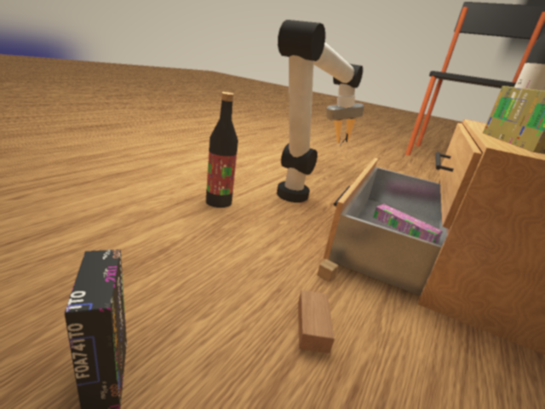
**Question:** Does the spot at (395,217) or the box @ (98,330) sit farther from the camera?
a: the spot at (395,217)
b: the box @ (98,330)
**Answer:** a

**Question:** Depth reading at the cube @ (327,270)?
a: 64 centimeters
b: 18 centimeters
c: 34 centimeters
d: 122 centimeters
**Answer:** a

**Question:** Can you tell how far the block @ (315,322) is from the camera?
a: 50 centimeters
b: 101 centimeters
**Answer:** a

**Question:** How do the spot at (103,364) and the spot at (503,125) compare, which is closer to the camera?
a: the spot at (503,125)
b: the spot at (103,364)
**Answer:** b

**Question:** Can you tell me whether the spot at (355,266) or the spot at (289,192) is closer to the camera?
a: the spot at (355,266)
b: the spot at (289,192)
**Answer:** a

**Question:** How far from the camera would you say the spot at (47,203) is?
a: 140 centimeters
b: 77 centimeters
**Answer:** b

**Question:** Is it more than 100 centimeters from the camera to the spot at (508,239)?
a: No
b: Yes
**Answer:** a

